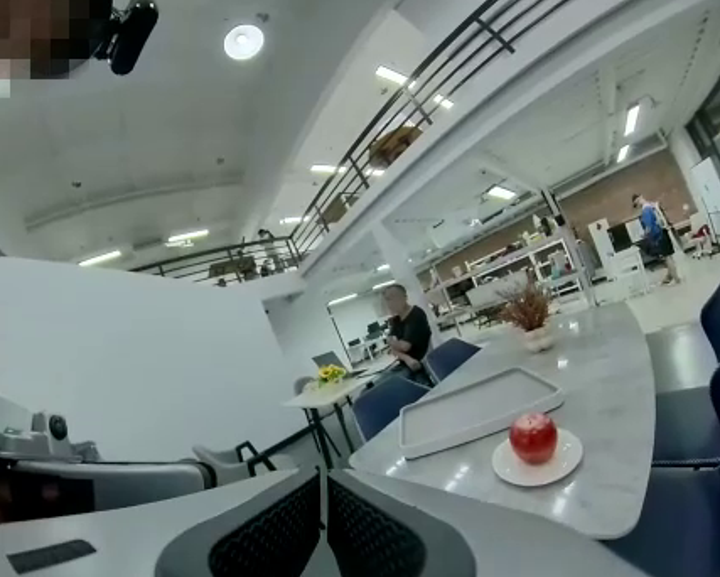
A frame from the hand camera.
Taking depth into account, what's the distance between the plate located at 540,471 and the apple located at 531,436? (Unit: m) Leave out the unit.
0.060
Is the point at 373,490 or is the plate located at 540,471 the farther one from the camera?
plate located at 540,471
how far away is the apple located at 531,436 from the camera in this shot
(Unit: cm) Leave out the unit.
31.6
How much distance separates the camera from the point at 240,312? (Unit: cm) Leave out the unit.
308.3
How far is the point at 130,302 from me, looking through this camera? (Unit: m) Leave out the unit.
2.136
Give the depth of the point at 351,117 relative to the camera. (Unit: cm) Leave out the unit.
494.0
